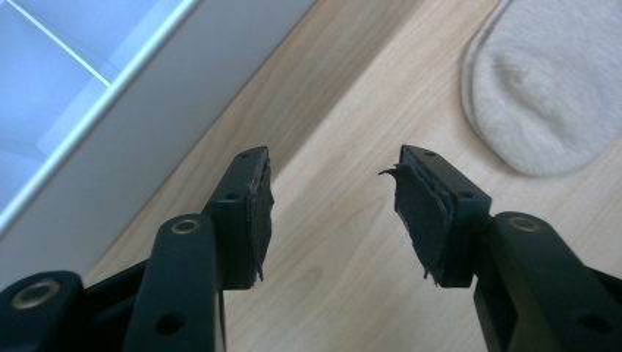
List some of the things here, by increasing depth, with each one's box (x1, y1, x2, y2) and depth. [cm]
white storage box: [0, 0, 314, 289], 9.1 cm
beige sock: [462, 0, 622, 176], 16.2 cm

